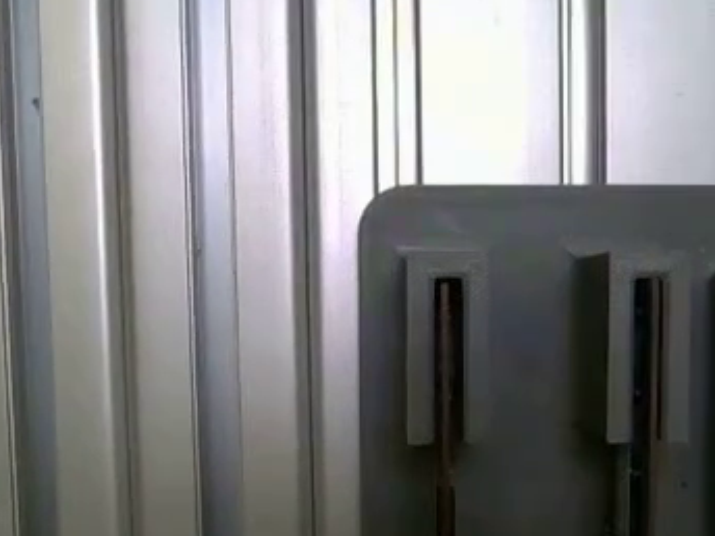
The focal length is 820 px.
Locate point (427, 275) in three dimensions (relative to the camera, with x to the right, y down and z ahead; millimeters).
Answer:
(13, 1, 147)

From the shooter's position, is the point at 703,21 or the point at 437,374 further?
the point at 703,21

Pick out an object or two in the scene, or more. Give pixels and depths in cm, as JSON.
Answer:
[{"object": "ram", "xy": [445, 453], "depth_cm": 15.8}, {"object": "grey holder", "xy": [555, 248], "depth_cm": 16.5}]

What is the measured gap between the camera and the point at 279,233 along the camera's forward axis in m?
0.176

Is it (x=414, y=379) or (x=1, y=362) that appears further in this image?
(x=1, y=362)

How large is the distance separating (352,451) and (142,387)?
0.047 metres

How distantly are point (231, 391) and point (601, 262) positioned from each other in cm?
8.1

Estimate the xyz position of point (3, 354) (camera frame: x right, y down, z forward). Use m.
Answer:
(-0.076, 0.019, 0.177)

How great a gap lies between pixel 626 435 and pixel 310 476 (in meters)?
0.067

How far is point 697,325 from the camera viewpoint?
161 mm

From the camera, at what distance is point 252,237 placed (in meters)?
0.176

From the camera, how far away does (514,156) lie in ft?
0.575

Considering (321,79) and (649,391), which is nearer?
(649,391)

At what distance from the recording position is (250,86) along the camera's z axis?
0.583 feet

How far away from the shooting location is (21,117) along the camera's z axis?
0.589ft

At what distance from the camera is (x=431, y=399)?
0.498 ft

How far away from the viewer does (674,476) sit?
16.2cm
